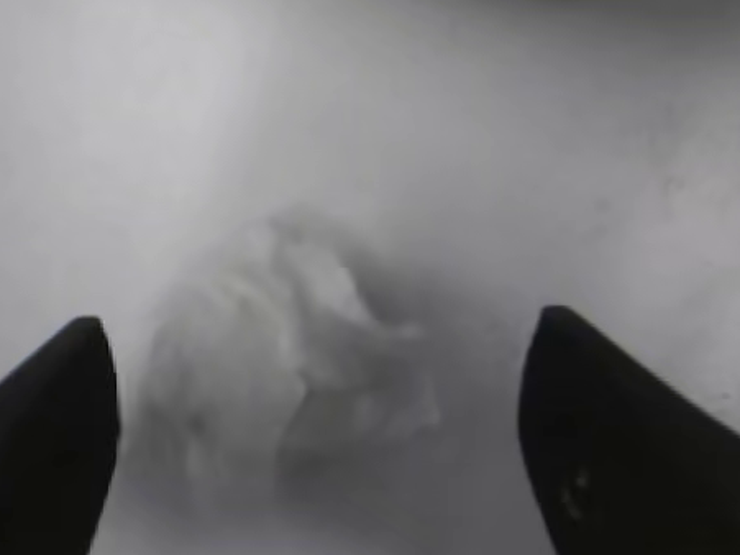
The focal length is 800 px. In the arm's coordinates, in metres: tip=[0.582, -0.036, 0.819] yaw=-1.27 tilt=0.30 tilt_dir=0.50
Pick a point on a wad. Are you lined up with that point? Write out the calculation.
Wad: pixel (289, 348)
Going straight down, the gripper lands at: (332, 301)
Offset right in the picture ≈ -0.008 m
Offset up in the picture ≈ -0.010 m
Picture right, in the arm's axes = (cos(yaw), sin(yaw)) = (cos(-1.27), sin(-1.27)) = (0.296, -0.955)
Picture up, in the arm's axes = (-sin(yaw), cos(yaw)) = (0.955, 0.296)
Move = offset right × picture right + offset up × picture up = -0.008 × (0.296, -0.955) + (-0.010) × (0.955, 0.296) = (-0.012, 0.005) m
New position = tip + move = (0.582, -0.036) + (-0.012, 0.005) = (0.570, -0.031) m
Length of the move = √((-0.012)² + 0.005²) = 0.013 m
Lined up (within 0.02 m)? 0.013 < 0.02, so yes
